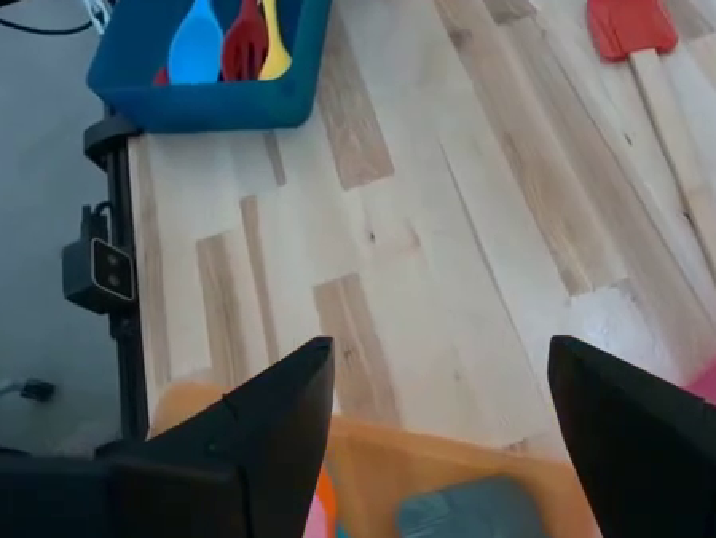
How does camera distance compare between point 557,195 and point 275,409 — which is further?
point 557,195

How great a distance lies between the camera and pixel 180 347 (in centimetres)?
40.7

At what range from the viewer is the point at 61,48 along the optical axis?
1919mm

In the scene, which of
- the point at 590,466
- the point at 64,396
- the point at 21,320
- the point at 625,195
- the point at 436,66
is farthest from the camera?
the point at 21,320

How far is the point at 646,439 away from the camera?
0.07m

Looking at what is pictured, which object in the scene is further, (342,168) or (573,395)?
(342,168)

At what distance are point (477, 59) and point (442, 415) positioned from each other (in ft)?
1.01

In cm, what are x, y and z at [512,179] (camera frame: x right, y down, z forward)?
(12.2, -7.0, 39.6)

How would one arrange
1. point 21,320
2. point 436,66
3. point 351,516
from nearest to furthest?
point 351,516
point 436,66
point 21,320

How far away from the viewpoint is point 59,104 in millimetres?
1804

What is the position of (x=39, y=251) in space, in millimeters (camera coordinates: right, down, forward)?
(-929, -51, 1571)

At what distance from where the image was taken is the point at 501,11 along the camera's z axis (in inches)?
18.27

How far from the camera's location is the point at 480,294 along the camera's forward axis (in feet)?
1.20

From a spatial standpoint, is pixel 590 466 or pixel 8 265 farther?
pixel 8 265

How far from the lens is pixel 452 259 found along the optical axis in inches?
15.06

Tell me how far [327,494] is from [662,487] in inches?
11.28

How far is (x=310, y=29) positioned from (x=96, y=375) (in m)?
1.21

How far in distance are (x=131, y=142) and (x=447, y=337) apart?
35.4cm

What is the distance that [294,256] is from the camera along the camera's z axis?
1.360ft

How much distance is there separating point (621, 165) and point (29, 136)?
1.93 meters

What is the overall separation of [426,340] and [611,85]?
10.30 inches

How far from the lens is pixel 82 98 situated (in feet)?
5.87

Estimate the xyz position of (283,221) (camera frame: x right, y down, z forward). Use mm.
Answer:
(-60, -39, 430)
